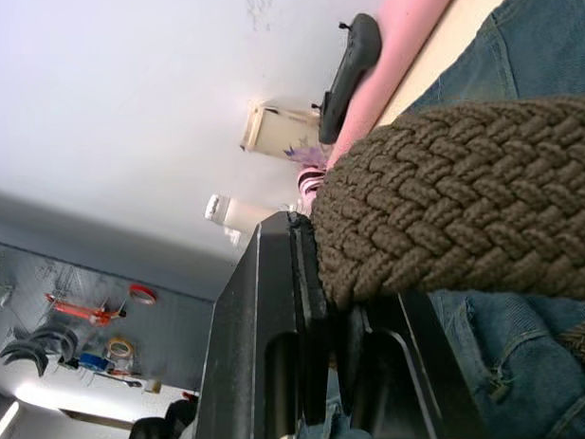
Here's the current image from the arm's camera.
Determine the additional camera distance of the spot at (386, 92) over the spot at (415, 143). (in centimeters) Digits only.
46.8
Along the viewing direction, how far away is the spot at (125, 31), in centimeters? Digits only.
78.2
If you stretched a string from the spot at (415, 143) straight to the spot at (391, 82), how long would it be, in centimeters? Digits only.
50.4
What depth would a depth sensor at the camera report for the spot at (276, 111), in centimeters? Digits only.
81.1
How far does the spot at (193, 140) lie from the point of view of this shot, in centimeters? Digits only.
87.6
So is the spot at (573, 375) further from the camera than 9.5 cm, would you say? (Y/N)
Y
